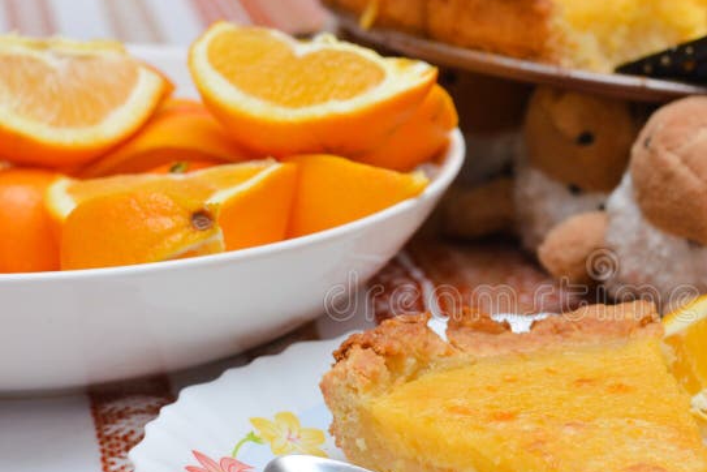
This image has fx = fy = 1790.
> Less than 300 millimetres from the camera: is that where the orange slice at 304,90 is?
no
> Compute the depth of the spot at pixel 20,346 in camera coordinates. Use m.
around 0.431 metres
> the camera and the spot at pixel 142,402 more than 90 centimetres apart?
no
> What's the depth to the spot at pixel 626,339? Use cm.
around 45.4 centimetres
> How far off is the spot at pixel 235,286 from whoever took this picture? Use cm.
around 44.7 centimetres
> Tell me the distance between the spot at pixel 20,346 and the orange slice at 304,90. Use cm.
around 11.3 centimetres
